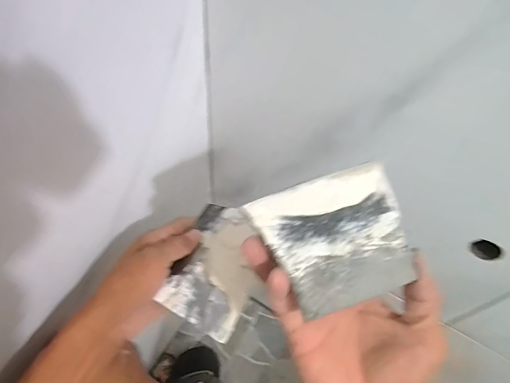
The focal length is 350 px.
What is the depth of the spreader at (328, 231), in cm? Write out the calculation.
Endpoints: (276, 261), (401, 214)
Actual size ≈ 8.4 cm
Size in the image = √((401 - 276)² + (261 - 214)²) = 134 px
Distance = focal length · actual size / size in the image = 350 · 8.4 / 134 = 21.9 cm
